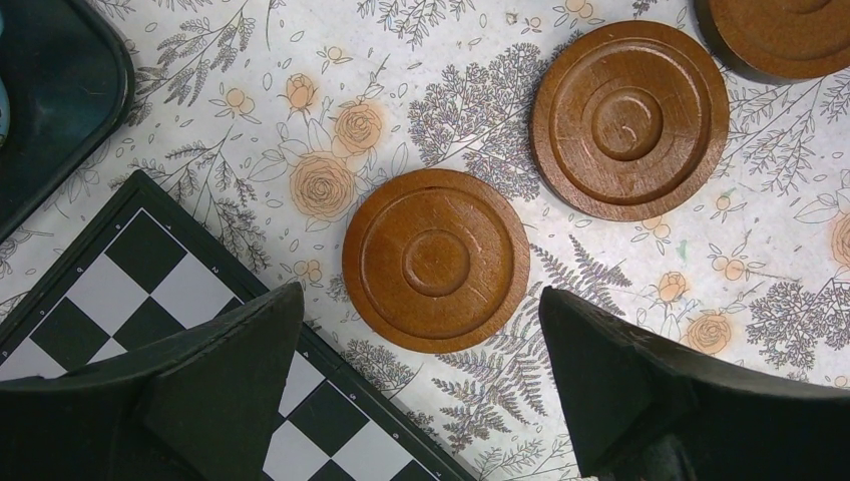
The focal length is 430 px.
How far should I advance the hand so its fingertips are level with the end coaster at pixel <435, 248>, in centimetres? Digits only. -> 8.1
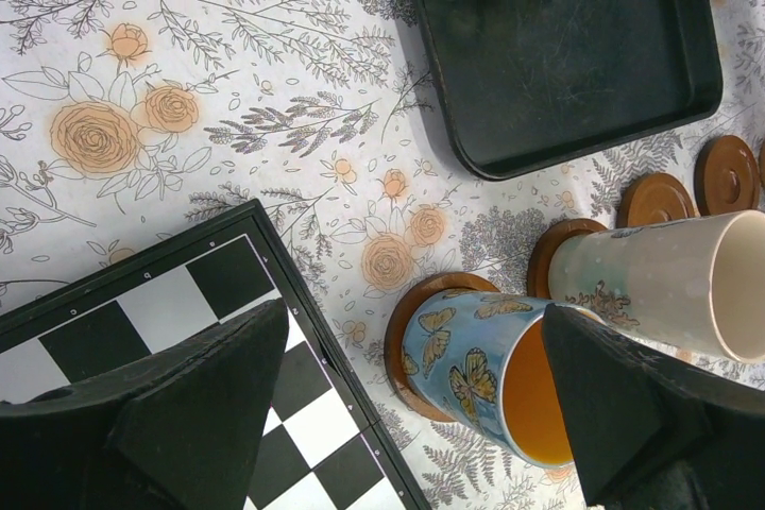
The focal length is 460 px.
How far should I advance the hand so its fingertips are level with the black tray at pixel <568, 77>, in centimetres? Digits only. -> 29.8
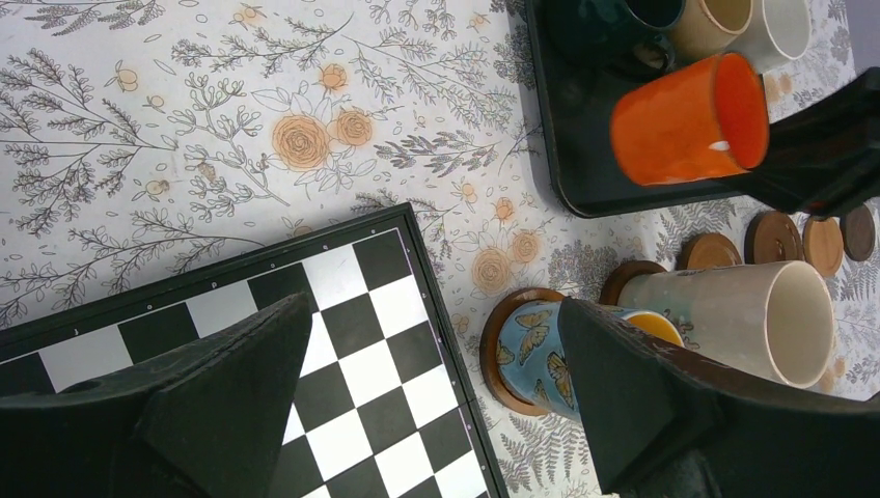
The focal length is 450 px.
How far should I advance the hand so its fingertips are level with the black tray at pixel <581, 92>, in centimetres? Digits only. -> 31.7
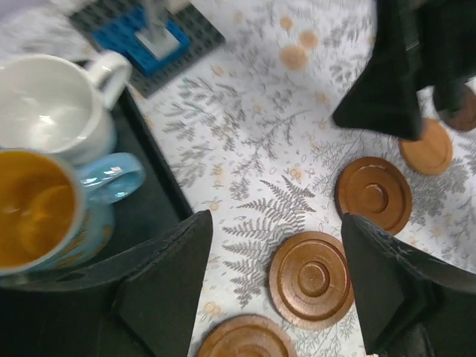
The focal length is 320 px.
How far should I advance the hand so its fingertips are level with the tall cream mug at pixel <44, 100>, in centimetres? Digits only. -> 16.7
